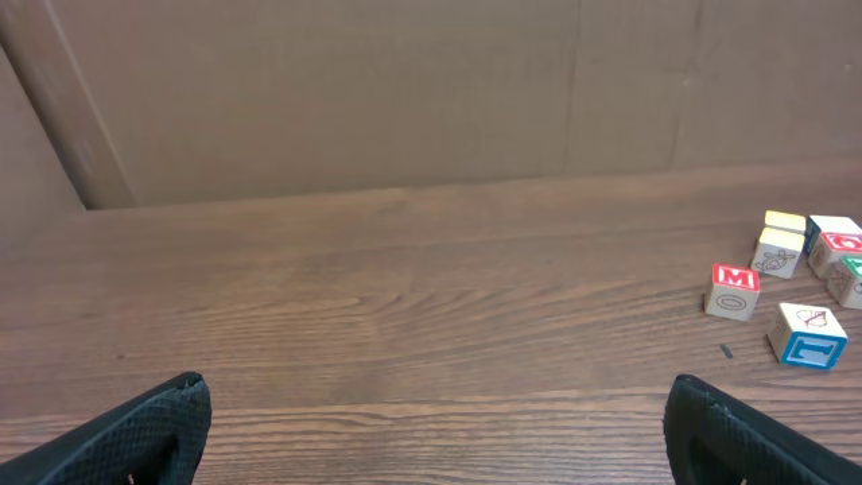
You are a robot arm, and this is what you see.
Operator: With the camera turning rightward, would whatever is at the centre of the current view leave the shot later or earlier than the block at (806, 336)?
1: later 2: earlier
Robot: 2
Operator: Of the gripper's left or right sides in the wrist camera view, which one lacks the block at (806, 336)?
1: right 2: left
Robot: 2
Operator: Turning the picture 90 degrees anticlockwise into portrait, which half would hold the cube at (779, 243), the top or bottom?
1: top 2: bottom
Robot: 1
